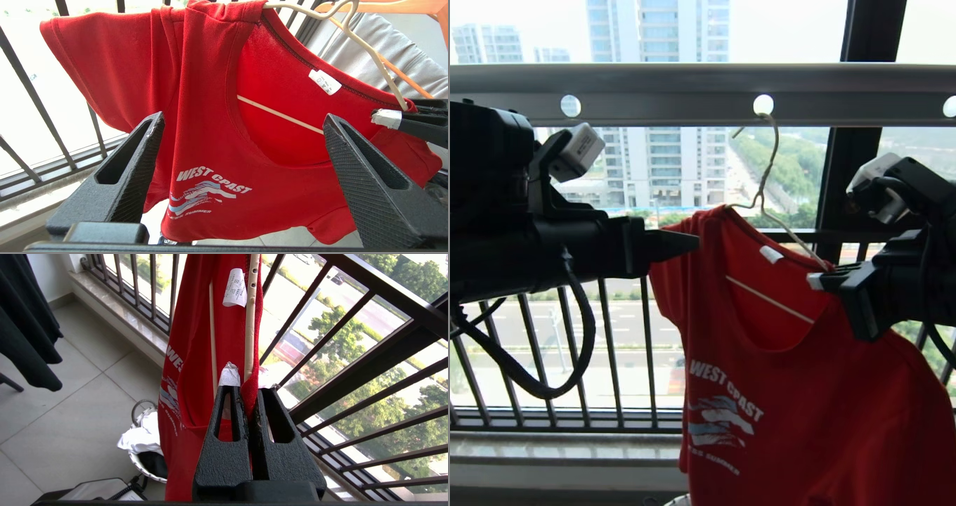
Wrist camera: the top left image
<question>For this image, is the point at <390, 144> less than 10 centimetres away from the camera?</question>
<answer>no</answer>
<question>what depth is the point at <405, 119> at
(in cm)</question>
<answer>Maybe 22.5 centimetres.</answer>
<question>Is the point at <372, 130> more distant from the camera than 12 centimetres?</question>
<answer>yes</answer>
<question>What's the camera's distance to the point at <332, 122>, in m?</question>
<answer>Depth: 0.123 metres.</answer>
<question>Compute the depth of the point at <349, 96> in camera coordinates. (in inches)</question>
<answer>Estimated at 9.8 inches.</answer>
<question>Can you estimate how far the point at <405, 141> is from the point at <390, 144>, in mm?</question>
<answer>Best guess: 14 millimetres.</answer>
